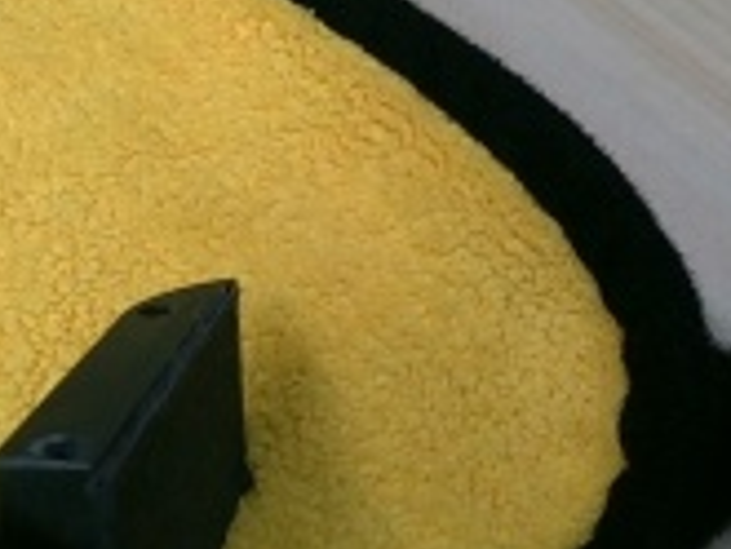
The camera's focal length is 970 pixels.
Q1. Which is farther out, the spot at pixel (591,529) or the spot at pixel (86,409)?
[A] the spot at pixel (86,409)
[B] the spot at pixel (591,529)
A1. B

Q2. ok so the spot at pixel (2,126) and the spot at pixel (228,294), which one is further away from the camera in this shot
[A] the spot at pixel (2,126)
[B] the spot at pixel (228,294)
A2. A

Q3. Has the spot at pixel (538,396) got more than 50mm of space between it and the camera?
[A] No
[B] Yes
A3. B

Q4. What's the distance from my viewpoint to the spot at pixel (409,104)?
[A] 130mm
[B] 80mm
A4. A

